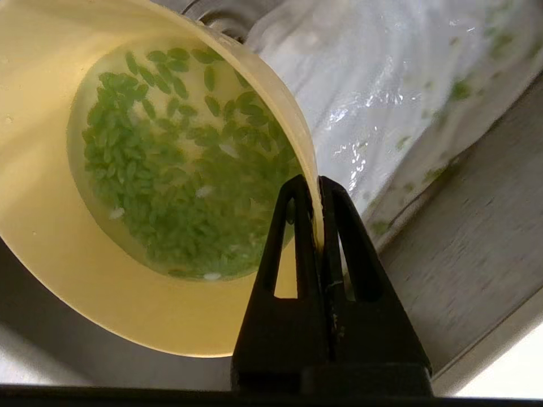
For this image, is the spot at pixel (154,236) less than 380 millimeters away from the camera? Yes.
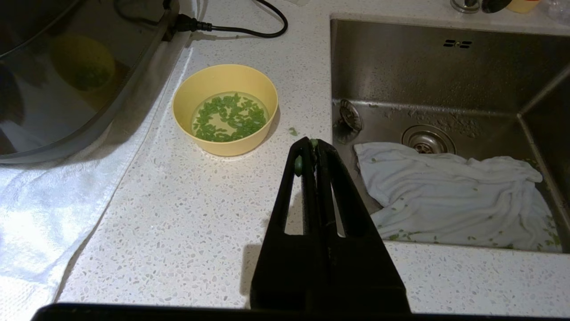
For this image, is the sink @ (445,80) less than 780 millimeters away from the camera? Yes.
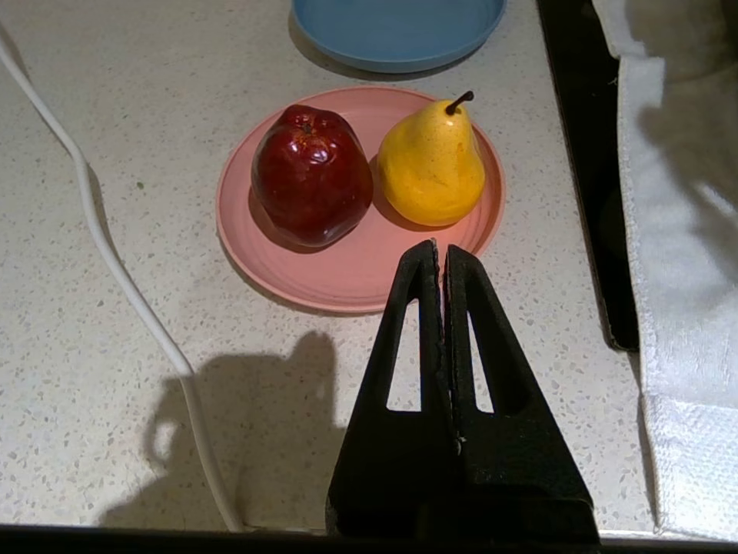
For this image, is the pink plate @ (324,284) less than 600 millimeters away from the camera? Yes.
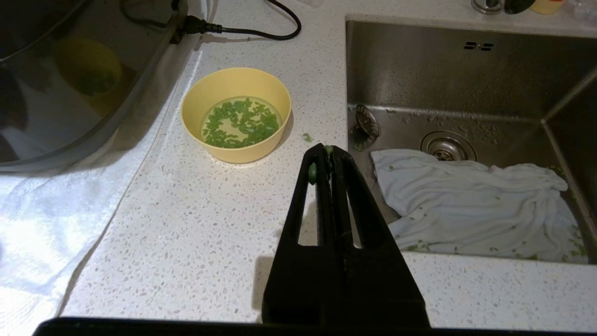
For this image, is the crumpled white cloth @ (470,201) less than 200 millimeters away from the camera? No.
